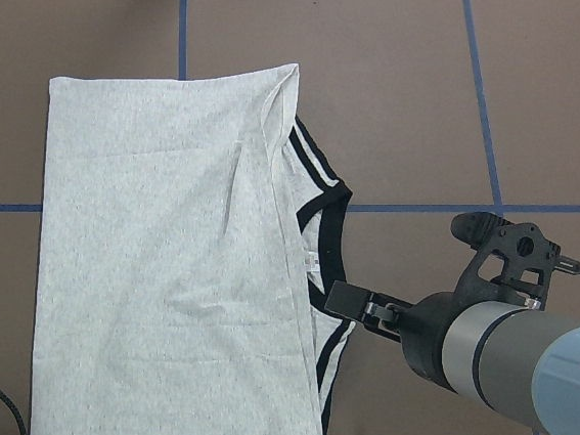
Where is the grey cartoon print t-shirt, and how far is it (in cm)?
(185, 346), 82.7 cm
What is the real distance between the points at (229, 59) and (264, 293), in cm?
34.4
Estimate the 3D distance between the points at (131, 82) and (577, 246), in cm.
60.1
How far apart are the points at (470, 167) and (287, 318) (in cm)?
32.6
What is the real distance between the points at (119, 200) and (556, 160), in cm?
56.9
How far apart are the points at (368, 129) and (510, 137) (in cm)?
18.5
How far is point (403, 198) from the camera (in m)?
0.906
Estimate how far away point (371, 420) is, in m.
0.809
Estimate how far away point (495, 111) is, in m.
0.950
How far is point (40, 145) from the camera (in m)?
0.930
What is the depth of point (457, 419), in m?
0.808
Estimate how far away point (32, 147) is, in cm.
93.1
